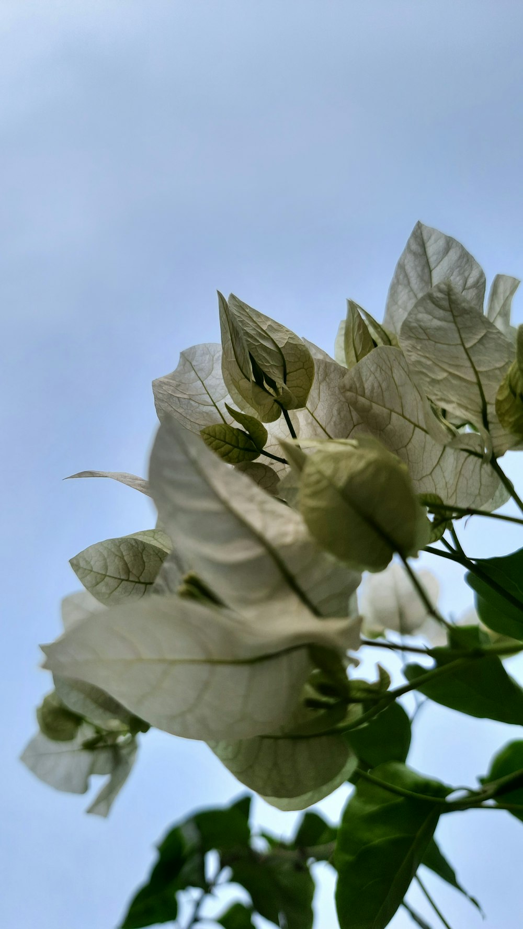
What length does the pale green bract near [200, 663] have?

0.04 metres

